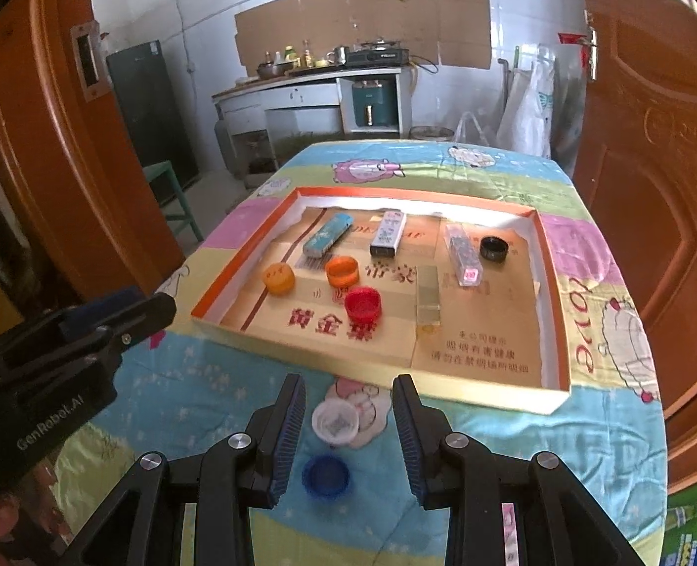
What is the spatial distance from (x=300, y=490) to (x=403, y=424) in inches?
4.57

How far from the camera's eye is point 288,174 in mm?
517

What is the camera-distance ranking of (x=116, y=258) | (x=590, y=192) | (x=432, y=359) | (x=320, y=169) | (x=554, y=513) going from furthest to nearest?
(x=590, y=192) → (x=320, y=169) → (x=116, y=258) → (x=432, y=359) → (x=554, y=513)

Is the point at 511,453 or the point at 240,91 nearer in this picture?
the point at 511,453

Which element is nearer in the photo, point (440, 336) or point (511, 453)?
point (511, 453)

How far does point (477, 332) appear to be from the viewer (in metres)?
0.226

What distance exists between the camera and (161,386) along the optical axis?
0.734 feet

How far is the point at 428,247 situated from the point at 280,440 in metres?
0.263

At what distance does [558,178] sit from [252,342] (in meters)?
0.543

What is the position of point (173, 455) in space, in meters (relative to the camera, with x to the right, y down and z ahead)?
(-0.135, 0.129, 0.178)

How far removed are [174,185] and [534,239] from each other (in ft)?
5.529

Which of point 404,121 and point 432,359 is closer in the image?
point 432,359

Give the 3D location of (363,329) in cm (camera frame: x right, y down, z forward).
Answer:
(1.2, 3.8, 24.4)

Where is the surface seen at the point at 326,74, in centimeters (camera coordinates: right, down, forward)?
(-11.5, -110.6, 134.4)

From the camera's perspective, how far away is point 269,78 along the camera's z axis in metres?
1.509

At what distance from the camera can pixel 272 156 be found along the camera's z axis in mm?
1922

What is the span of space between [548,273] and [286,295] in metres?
0.243

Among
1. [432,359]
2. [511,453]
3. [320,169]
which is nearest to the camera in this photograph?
[511,453]

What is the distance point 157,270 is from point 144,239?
0.044 metres

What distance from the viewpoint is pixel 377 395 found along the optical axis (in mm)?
201

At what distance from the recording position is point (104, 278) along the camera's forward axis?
25.8 cm

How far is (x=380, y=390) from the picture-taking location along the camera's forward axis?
0.666 feet

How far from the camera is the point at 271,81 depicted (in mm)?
1446
